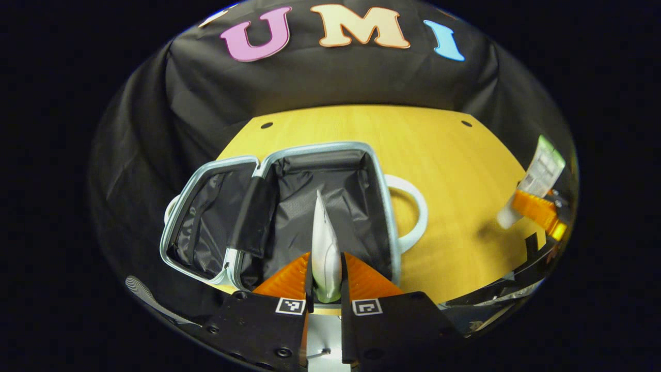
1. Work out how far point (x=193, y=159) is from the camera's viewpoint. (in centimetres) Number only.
67.6
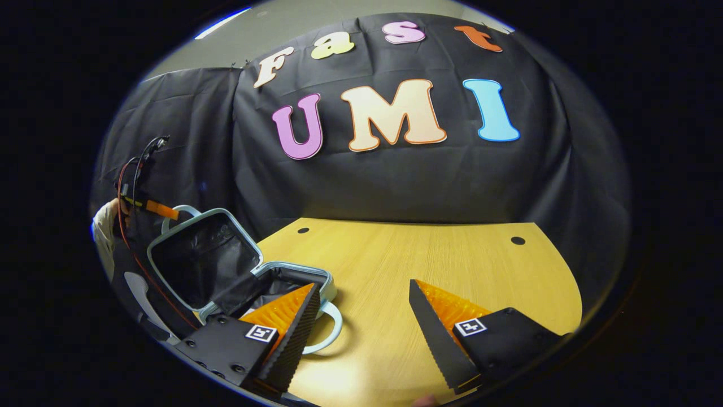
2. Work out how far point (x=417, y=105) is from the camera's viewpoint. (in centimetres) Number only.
55.5
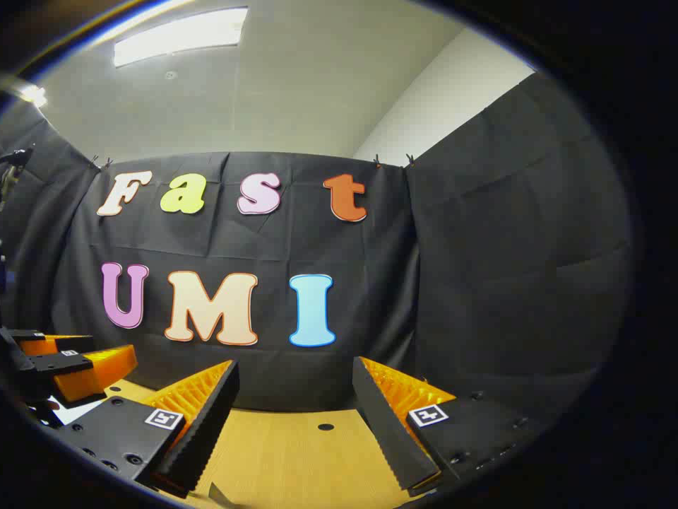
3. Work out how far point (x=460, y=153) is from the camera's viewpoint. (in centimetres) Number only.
83.6
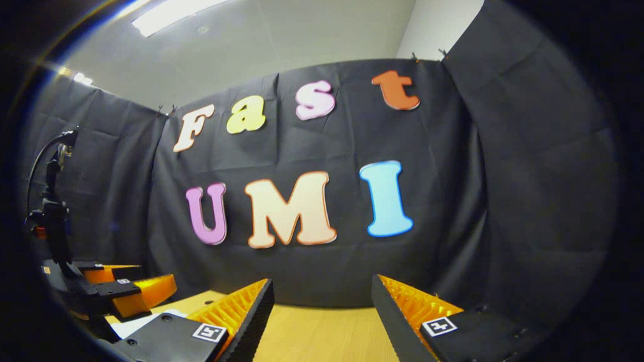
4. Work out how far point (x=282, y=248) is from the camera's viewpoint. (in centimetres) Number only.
73.7
